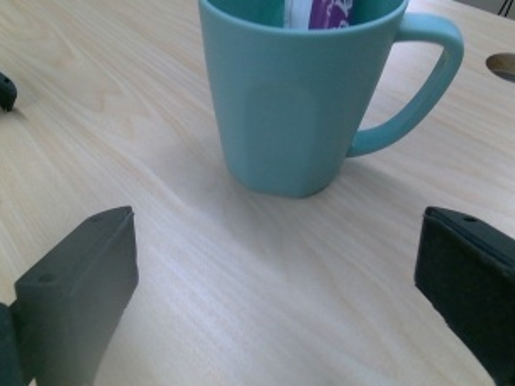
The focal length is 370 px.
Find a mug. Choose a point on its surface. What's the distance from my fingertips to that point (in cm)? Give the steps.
Where the fingertips would meet: pixel (272, 224), depth ≈ 11.2 cm
Mug: pixel (292, 77), depth ≈ 14.7 cm
Forward = object depth - fingertip depth = 14.7 - 11.2 = 3.5 cm
Right of the fingertips ≈ 1.1 cm
Down from the fingertips ≈ -5.7 cm
Total distance = √(forward² + right² + down²) = √(3.5² + 1.1² + (-5.7)²) = 6.8 cm
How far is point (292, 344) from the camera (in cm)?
15.9
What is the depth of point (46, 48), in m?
0.323
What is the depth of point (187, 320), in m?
0.167
